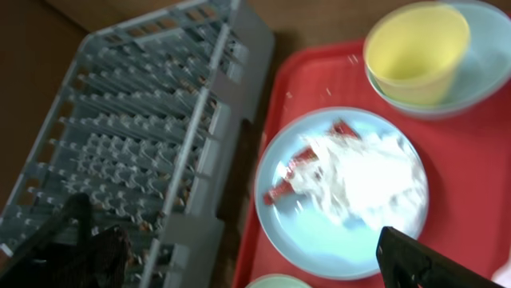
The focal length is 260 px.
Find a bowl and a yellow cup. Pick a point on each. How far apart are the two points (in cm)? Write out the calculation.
Bowl: pixel (483, 73), depth ≈ 25.0 cm
Yellow cup: pixel (417, 41), depth ≈ 24.0 cm
Gap in the image plane ≈ 7.5 cm
Depth gap = 25.0 − 24.0 = 1.0 cm
Straight-line distance = √(gap in the image plane² + depth gap²) = √(7.5² + 1.0²) = 7.6 cm
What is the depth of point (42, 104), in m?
0.663
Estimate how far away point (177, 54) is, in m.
0.519
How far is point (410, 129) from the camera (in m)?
0.280
